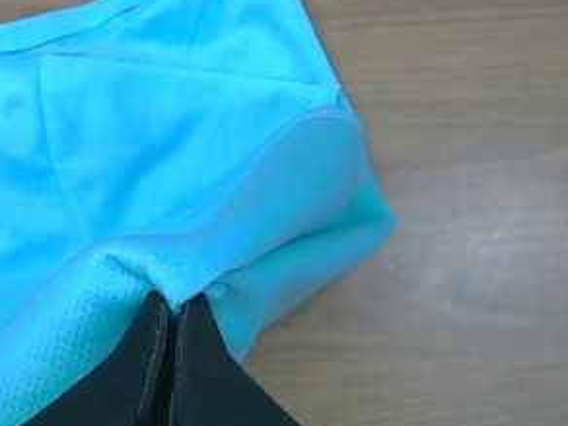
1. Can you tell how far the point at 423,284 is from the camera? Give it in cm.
35
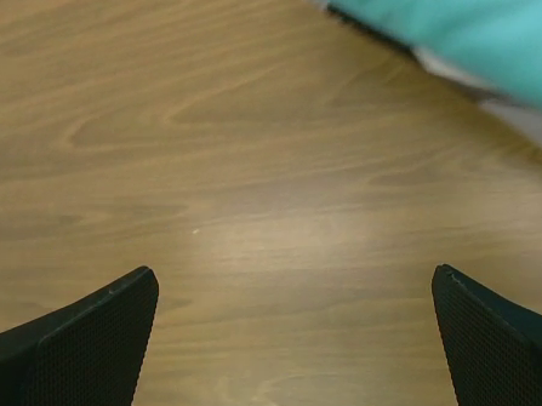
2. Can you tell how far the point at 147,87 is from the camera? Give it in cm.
40
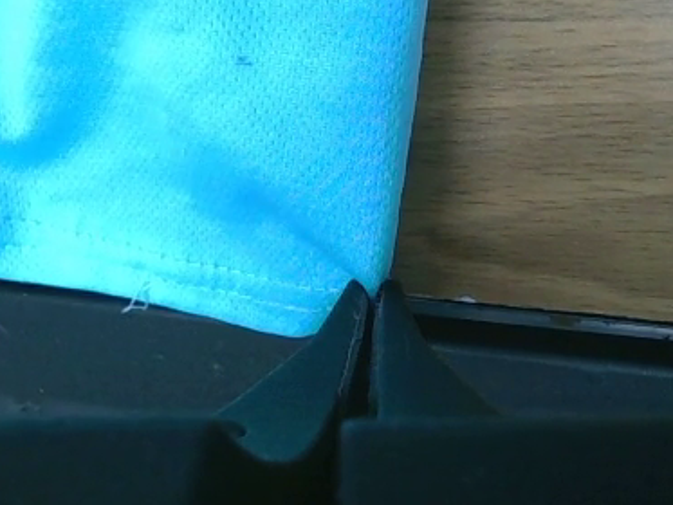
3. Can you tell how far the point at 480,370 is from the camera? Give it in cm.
17
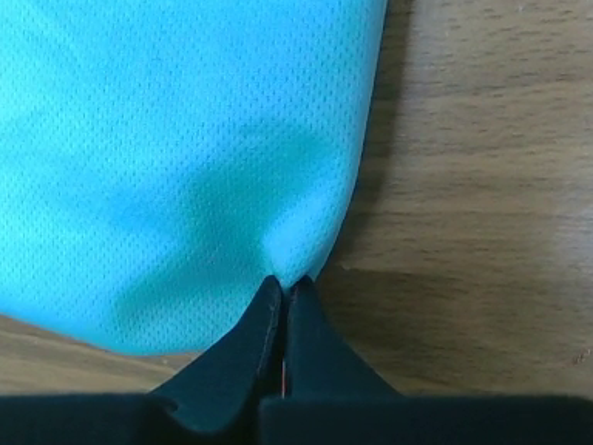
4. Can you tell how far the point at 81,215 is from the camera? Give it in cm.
14
